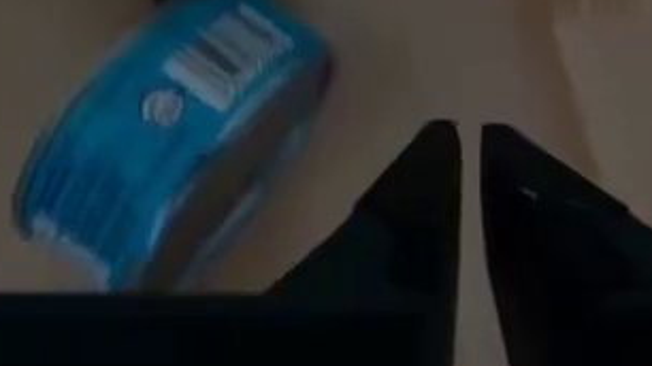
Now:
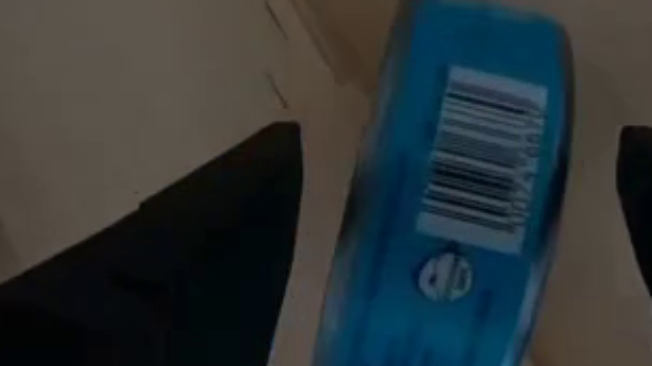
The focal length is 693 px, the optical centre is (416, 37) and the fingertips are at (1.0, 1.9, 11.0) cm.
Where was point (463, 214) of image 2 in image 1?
[199, 71]
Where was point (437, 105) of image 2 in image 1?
[217, 15]
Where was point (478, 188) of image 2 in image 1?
[217, 61]
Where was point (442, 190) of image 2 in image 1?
[194, 53]
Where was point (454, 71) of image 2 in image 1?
[242, 6]
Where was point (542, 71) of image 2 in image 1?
[291, 30]
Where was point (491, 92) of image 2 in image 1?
[257, 23]
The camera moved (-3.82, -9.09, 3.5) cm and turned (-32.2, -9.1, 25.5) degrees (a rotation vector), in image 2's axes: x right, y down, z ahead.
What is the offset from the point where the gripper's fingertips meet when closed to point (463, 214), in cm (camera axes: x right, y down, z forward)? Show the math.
Match in image 1: (199, 71)
Lens distortion: small
Without the rotation = (199, 71) rotated by (32.2, 9.1, -25.5) degrees = (245, -254)
Disparity in y = -254 - 214 = -468 px
Pixels from centre = -254 - 37 = -291 px
Depth = (focal length * move down - pixels from centre * move ahead) / disparity = (693 * (-9.09) - (-291) * 3.5) / (-468) = (-6299.37 - (-1018.5)) / (-468) = -5280.87 / (-468) = 11.3 cm
Right of the camera = (x - centre x) * depth / focal length = (463 - 416) * 11.3 / 693 = 0.8 cm
Down from the camera = (y - centre y) * depth / focal length = (214 - 37) * 11.3 / 693 = 2.9 cm
Offset = (right, down, depth) - fingertips = (0.8, 2.9, 11.3) - (1.0, 1.9, 11.0) = (-0.2, 1.0, 0.3) cm
Would the fingertips close on that exact spot? maybe
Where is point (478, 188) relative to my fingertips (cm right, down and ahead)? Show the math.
Match in image 1: (217, 61)
Lens distortion: small
Without the rotation = (217, 61) rotated by (32.2, 9.1, -25.5) degrees = (255, -273)
Disparity in y = -273 - 188 = -461 px
Pixels from centre = -273 - 37 = -310 px
Depth = (focal length * move down - pixels from centre * move ahead) / disparity = (693 * (-9.09) - (-310) * 3.5) / (-461) = (-6299.37 - (-1085)) / (-461) = -5214.37 / (-461) = 11.3 cm
Right of the camera = (x - centre x) * depth / focal length = (478 - 416) * 11.3 / 693 = 1.0 cm
Down from the camera = (y - centre y) * depth / focal length = (188 - 37) * 11.3 / 693 = 2.5 cm
Offset = (right, down, depth) - fingertips = (1.0, 2.5, 11.3) - (1.0, 1.9, 11.0) = (0.0, 0.6, 0.3) cm
Would the fingertips close on that exact spot? yes
